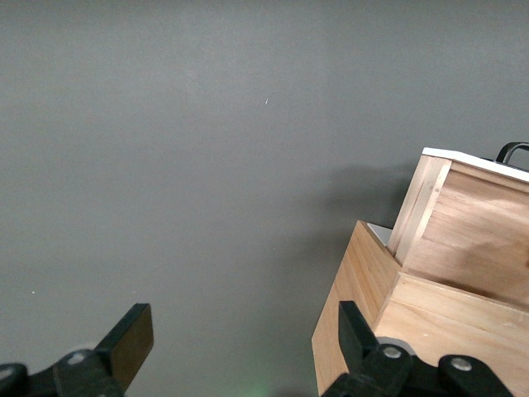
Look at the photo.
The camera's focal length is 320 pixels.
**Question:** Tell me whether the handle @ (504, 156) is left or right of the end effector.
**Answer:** Right.

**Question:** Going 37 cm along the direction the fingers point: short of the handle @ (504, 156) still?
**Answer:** No.

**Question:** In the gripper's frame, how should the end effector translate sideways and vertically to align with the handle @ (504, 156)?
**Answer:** 28.3 cm to the right; 9.6 cm up.

